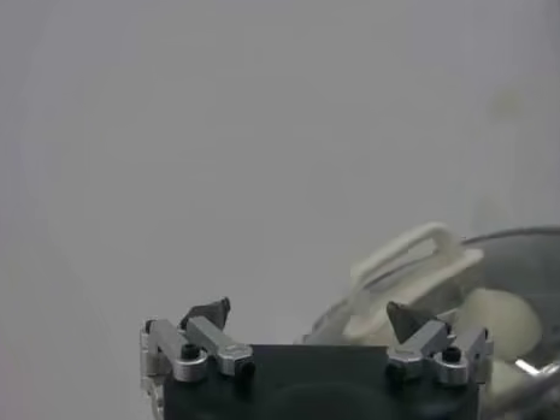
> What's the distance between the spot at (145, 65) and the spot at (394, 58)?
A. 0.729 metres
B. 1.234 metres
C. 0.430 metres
C.
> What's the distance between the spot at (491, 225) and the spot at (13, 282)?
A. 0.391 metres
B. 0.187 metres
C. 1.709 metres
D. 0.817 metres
D.
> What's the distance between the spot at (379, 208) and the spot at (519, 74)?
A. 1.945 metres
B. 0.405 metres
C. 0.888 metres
B.
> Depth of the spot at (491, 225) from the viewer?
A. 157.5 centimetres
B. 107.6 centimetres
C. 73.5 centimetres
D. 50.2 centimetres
C.
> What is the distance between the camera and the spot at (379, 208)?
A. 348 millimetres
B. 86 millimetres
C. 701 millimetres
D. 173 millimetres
C.
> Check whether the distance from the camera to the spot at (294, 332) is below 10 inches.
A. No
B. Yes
A.
